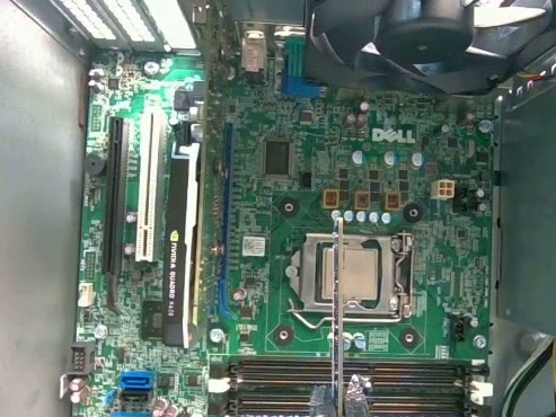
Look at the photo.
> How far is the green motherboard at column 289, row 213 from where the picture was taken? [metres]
Somewhere near 0.266 metres.
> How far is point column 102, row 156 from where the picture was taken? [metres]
Somewhere near 0.263 metres.
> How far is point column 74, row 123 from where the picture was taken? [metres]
Somewhere near 0.264 metres.
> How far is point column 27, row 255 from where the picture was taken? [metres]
Somewhere near 0.220 metres.
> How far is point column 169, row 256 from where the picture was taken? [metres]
Somewhere near 0.195 metres.
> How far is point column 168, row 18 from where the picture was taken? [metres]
Somewhere near 0.233 metres.
